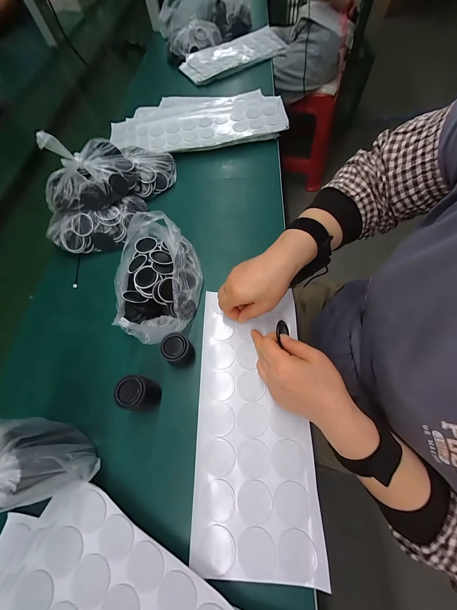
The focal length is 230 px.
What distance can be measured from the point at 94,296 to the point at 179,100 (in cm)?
59.7

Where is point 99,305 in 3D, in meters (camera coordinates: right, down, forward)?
(-0.234, 0.002, 0.410)

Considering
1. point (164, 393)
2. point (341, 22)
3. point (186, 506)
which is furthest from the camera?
point (341, 22)

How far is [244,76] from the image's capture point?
2.332 feet

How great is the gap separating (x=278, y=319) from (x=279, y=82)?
121.2cm

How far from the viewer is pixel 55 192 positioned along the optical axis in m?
0.372

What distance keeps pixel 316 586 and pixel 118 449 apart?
261mm

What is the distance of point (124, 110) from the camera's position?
1054 mm

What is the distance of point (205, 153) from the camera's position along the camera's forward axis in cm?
52.3

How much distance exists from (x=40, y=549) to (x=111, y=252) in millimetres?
408

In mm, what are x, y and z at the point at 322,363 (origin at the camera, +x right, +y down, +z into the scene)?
(105, 65, 251)

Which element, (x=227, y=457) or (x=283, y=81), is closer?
(x=227, y=457)

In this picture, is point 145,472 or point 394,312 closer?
point 394,312

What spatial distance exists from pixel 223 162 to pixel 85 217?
1.043ft

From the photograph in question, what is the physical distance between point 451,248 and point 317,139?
1.419 meters

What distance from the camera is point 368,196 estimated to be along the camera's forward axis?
0.275 m

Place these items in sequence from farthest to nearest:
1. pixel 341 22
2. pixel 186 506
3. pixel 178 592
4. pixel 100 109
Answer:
pixel 100 109
pixel 341 22
pixel 186 506
pixel 178 592

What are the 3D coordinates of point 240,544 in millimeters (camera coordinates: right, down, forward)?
(13, 255, 241)

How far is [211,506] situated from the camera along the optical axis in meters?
0.255

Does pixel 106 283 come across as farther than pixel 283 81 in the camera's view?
No

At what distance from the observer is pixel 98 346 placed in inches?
15.42

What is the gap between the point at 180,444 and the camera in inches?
13.69

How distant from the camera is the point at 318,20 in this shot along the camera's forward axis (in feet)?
2.939
